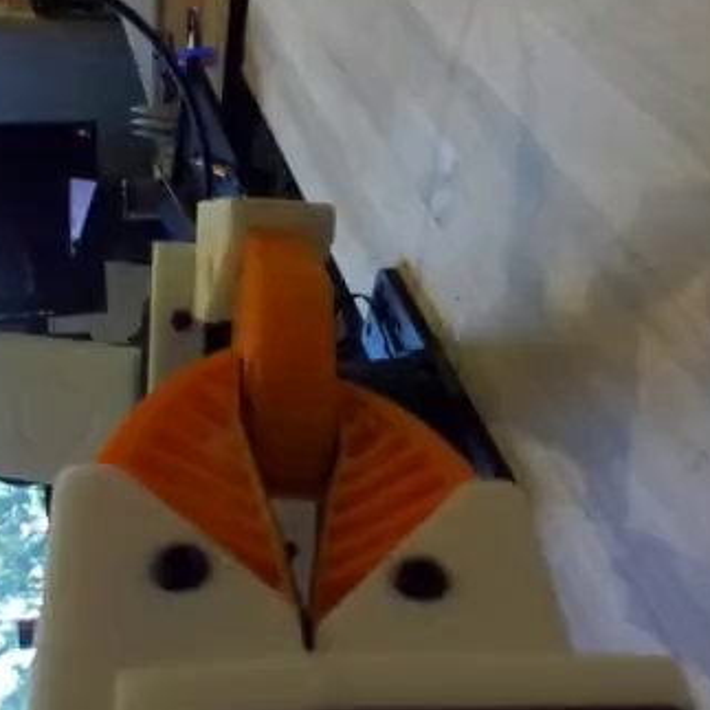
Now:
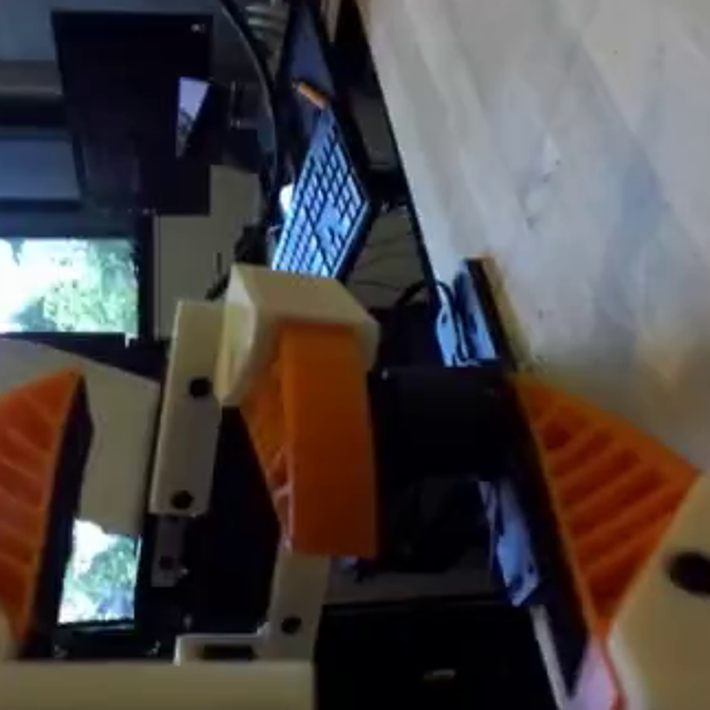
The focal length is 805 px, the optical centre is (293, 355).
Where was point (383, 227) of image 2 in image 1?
hidden
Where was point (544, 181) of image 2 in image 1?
[445, 181]
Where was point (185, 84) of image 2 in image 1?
[75, 183]
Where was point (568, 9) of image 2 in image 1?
[447, 35]
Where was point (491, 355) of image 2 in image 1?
[418, 344]
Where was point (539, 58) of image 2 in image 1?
[427, 81]
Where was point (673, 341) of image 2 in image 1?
[578, 277]
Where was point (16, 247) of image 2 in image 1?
out of view
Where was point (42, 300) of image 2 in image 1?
out of view
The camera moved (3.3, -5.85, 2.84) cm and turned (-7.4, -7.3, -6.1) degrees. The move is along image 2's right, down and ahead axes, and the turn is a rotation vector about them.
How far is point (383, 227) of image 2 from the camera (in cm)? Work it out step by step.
Match in image 1: hidden, so can't triangulate
Estimated depth ≈ 74.3 cm
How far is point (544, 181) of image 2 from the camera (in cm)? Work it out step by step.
Match in image 1: (445, 181)
Lens distortion: small
With the camera's turn undone = (445, 181) rotated by (7.4, 7.3, 6.1) degrees = (587, 85)
Shift in y = 85 - 181 = -96 px
Pixels from centre = 85 - 355 = -270 px
Depth = (focal length × move down - pixels from centre × move ahead) / shift = (805 × (-5.85) - (-270) × 2.84) / (-96) = (-4709.25 - (-766.8)) / (-96) = -3942.45 / (-96) = 41.1 cm
